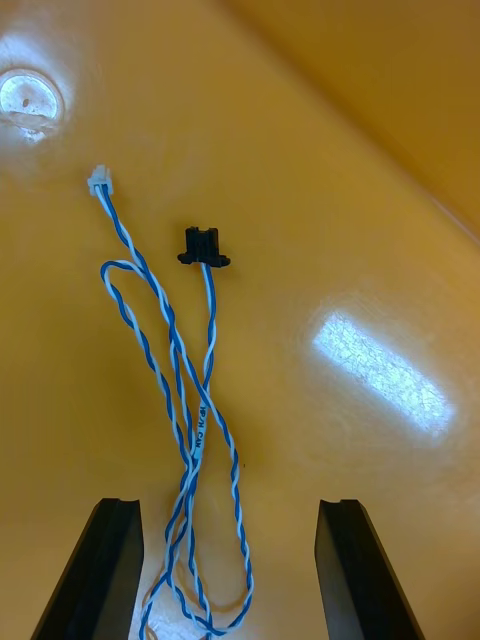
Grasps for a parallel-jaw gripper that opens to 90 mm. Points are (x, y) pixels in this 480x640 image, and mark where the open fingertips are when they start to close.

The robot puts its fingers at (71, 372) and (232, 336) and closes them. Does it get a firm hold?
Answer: Yes

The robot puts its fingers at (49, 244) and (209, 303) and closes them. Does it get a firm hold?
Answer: No

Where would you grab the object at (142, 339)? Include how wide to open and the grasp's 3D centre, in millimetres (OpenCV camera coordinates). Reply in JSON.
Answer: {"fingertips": [[118, 386], [201, 360]], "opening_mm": 25, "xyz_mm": [-21, 16, 117]}

